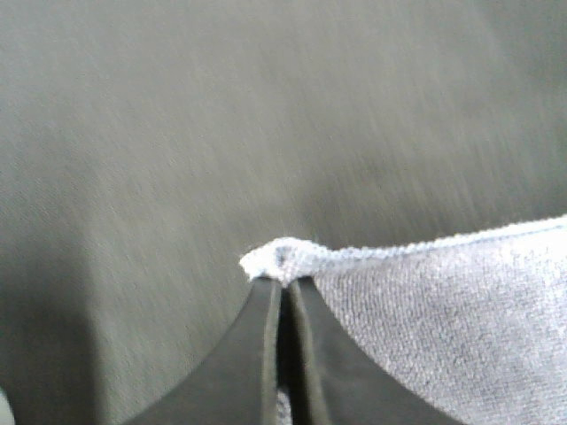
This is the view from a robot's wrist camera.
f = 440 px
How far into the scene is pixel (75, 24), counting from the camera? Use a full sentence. In camera coordinates, pixel (75, 24) has a depth of 37.7 cm.
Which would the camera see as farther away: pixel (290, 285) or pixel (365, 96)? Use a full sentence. In terms of distance to the camera, between pixel (290, 285) and pixel (365, 96) the larger belongs to pixel (365, 96).
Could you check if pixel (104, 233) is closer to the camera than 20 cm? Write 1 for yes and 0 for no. 0
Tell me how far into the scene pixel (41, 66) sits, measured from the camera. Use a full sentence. Pixel (41, 66) lies at roughly 35.9 cm from the camera.
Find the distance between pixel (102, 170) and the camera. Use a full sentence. As far as I can tell, pixel (102, 170) is 30.0 cm from the camera.
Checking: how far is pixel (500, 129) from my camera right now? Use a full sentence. The depth of pixel (500, 129) is 27.0 cm.
